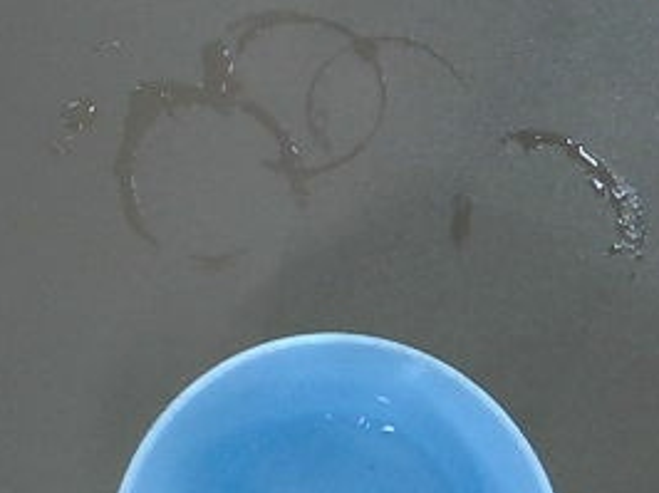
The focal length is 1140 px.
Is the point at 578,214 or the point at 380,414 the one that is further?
the point at 578,214

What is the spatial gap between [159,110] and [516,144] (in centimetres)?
9.4

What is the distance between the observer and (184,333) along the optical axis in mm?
292

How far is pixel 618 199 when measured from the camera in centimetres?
29.6

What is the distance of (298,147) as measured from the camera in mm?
301

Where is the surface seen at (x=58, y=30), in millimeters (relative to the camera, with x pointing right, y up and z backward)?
(-75, 60, -308)

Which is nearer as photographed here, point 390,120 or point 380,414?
point 380,414

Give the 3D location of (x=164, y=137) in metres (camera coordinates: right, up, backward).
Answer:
(-0.044, 0.029, -0.302)

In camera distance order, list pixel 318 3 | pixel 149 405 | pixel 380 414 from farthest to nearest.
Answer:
1. pixel 318 3
2. pixel 149 405
3. pixel 380 414

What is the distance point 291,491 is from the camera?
277mm

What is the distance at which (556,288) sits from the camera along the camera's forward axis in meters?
0.292

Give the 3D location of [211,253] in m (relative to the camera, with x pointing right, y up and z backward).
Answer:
(-0.030, -0.002, -0.295)

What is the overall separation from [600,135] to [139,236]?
0.400ft

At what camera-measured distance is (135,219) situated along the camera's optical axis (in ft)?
0.976

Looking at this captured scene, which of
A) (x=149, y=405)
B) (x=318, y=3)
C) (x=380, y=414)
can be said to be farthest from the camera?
(x=318, y=3)

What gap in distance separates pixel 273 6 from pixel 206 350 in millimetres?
95

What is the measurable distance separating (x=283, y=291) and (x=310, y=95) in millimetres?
53

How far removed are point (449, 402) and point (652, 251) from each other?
0.325 ft

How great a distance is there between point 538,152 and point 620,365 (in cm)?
5.6

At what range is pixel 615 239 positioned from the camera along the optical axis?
0.966 ft

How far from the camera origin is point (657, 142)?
299 mm

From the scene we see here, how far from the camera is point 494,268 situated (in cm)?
29.3

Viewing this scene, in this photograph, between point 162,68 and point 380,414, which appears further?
point 162,68
